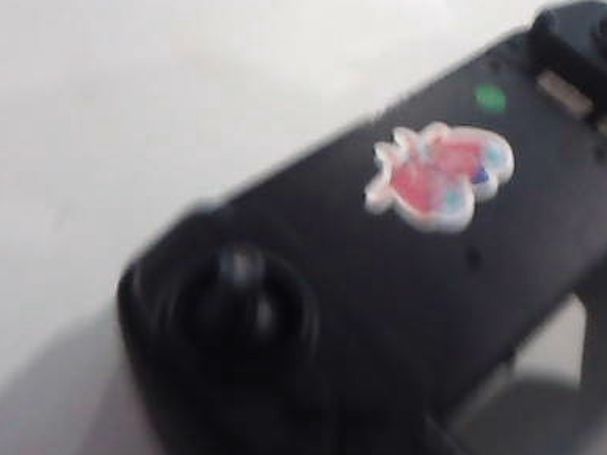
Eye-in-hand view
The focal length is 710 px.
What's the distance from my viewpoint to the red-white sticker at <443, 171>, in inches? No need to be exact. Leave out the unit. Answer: 8
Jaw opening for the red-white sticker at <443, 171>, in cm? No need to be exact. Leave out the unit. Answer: 4
